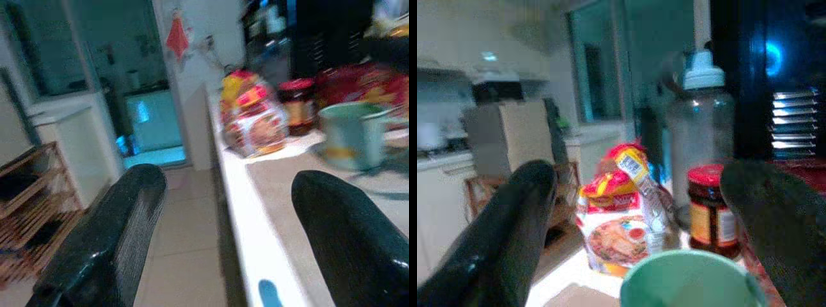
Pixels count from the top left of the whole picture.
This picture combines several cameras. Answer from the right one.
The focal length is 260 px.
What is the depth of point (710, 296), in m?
0.18
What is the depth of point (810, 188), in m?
0.07
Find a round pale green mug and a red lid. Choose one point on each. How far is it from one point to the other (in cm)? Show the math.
Round pale green mug: pixel (689, 282), depth ~ 18.9 cm
Red lid: pixel (706, 174), depth ~ 30.1 cm
Difference across the image ~ 8.5 cm
Depth difference = 30.1 - 18.9 = 11.2 cm
Distance = sqrt(difference across the image**2 + depth difference**2) = sqrt(8.5**2 + 11.2**2) = 14.1 cm
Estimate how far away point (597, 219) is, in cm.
30.3
